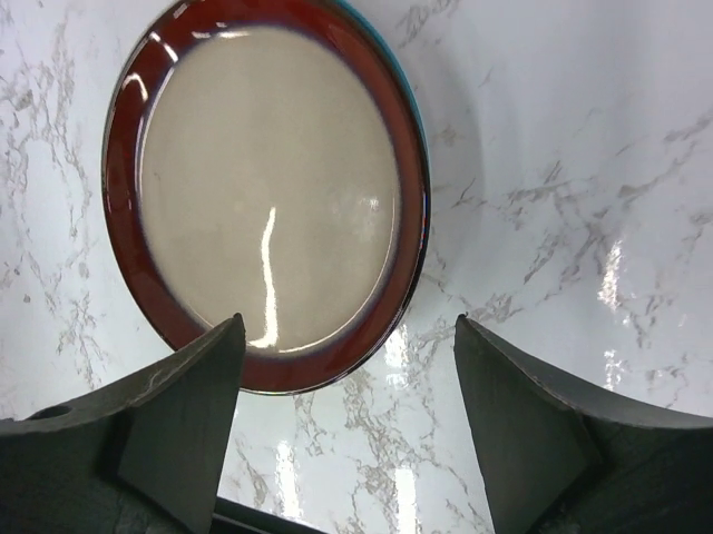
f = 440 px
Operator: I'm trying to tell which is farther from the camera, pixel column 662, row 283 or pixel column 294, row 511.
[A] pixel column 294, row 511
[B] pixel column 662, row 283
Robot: [A]
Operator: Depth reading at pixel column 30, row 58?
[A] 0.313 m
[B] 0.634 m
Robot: [A]
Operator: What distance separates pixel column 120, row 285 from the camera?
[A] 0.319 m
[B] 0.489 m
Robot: [A]
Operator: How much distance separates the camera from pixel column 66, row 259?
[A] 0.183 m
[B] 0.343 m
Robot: [B]
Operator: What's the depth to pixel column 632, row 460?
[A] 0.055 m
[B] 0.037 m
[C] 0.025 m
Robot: [A]
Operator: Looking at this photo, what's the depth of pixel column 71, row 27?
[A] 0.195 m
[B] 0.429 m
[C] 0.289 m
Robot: [C]
